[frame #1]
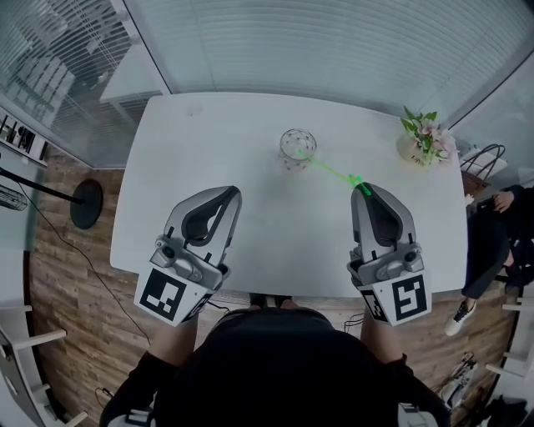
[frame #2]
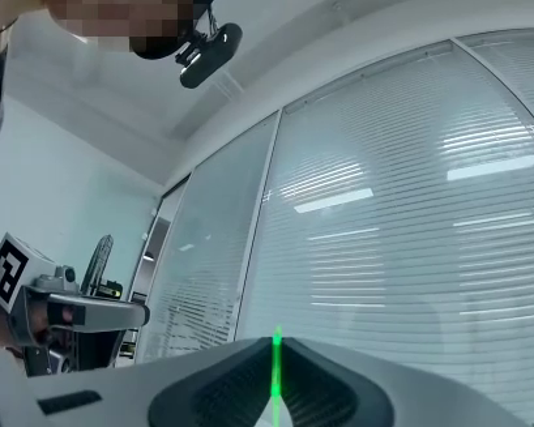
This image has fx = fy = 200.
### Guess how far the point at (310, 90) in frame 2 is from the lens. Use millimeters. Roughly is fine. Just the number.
1101

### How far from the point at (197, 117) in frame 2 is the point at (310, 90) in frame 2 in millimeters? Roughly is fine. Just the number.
1921

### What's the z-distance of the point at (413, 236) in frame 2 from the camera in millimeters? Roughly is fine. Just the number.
439

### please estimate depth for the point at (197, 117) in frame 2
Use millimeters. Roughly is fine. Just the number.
2515

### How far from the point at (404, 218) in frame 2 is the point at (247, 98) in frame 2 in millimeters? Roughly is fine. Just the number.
1844

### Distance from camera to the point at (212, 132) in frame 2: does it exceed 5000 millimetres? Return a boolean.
false

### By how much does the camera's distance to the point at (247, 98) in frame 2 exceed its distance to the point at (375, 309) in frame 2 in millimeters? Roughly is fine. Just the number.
1413

